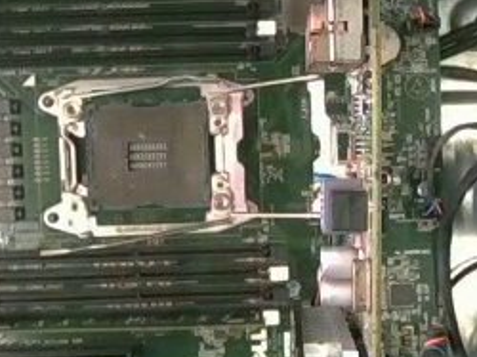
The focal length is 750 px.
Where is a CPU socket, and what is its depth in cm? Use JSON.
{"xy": [134, 155], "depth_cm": 36.3}
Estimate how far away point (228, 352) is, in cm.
37.0
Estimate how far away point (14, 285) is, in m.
0.362
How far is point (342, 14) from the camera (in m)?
0.143
